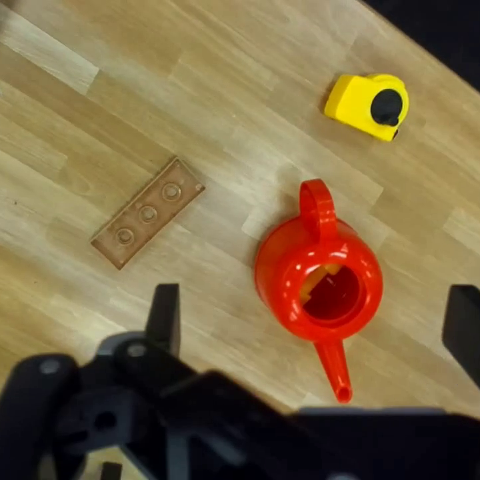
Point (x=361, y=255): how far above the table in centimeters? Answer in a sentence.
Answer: Measured up from the table, point (x=361, y=255) is at 8.1 cm.
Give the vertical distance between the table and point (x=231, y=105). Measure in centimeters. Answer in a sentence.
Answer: Relative to the table, the height of point (x=231, y=105) is 0.0 cm.
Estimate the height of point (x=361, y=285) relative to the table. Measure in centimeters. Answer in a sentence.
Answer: Relative to the table, the height of point (x=361, y=285) is 8.1 cm.
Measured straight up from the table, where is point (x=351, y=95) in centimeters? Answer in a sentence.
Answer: Point (x=351, y=95) is 3.6 cm above the table.
